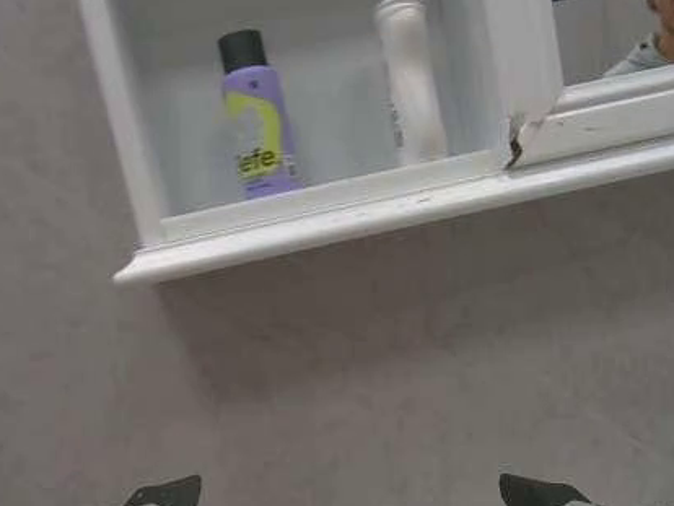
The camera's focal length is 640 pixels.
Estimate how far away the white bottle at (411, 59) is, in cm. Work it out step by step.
Physical size ≈ 3.4 cm
Edge pixels: (385, 64), (430, 57)
Size in pixels = √((430 - 385)² + (64 - 57)²) = 46 px
Distance from the camera = focal length · physical size / size in pixels = 640 · 3.4 / 46 = 47.3 cm
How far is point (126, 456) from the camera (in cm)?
59.0
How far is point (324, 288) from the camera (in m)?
0.580
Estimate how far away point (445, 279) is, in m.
0.588
